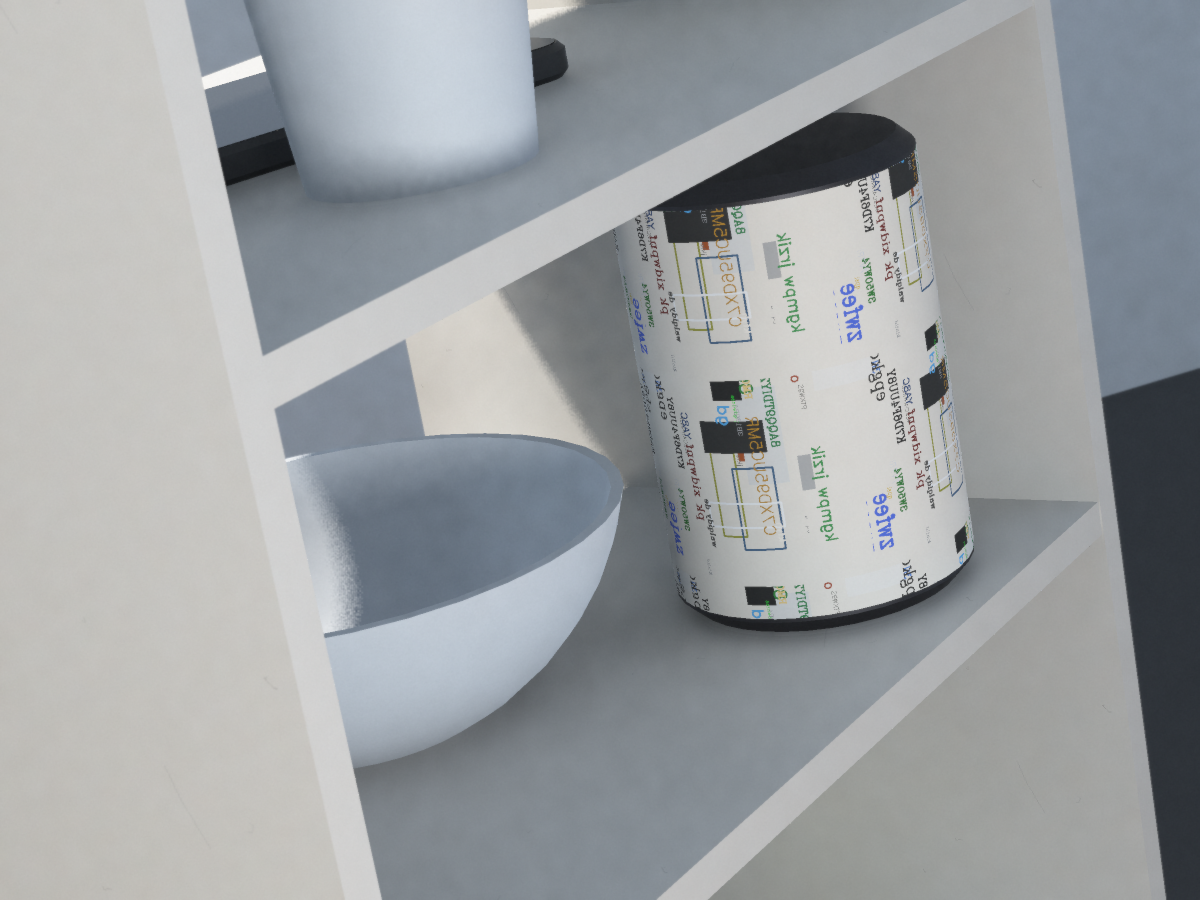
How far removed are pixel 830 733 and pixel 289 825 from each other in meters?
0.17

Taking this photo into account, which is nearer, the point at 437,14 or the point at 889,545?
the point at 437,14

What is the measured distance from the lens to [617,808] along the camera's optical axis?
1.959 feet

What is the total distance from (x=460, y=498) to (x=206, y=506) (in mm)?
258

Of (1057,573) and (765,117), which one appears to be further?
(1057,573)

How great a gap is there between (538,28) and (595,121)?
0.14 meters

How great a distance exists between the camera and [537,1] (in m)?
0.76

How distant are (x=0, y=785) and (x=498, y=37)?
17.1cm

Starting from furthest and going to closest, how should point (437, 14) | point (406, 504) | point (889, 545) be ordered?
1. point (406, 504)
2. point (889, 545)
3. point (437, 14)

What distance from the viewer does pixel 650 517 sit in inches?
30.47

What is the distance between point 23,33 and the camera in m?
0.44

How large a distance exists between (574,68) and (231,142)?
0.10 m

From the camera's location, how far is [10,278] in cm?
46.4

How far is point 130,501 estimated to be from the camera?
0.47 m

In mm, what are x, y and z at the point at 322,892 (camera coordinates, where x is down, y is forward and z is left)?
(74, 475, 46)

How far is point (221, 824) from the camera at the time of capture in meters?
0.48

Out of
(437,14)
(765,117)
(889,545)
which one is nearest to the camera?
(437,14)

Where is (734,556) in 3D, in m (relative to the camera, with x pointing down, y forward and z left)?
(0.025, 0.671, -0.032)

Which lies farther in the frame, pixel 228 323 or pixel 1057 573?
pixel 1057 573

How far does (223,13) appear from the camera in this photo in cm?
385.7

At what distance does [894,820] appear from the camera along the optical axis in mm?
793

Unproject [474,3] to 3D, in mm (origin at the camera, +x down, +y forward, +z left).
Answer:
(-86, 546, 24)

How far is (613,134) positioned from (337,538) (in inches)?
7.11
